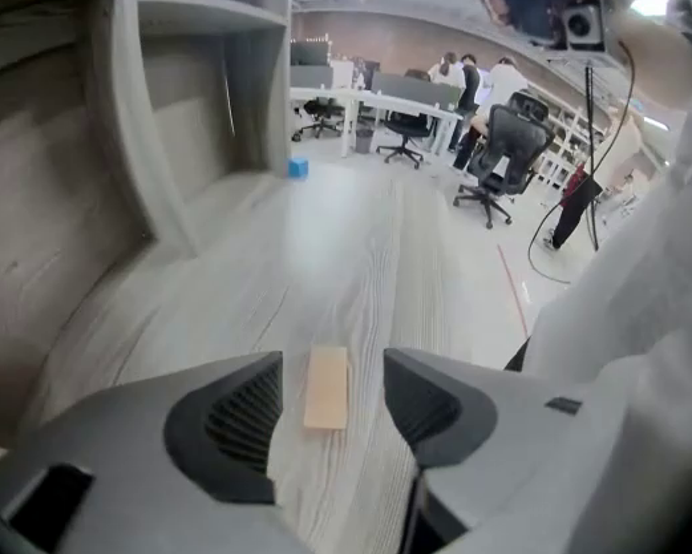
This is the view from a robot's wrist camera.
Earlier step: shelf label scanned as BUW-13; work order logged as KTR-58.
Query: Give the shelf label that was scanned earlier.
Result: BUW-13
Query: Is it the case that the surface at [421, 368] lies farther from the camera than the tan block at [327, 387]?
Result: No.
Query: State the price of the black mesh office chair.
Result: Can't tell from the photo.
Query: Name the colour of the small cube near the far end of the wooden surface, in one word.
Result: Blue
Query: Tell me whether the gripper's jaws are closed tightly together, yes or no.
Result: No, they're apart.
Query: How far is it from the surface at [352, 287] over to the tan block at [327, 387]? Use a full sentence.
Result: The segment joining the surface at [352, 287] and the tan block at [327, 387] has a length of 100 mm.
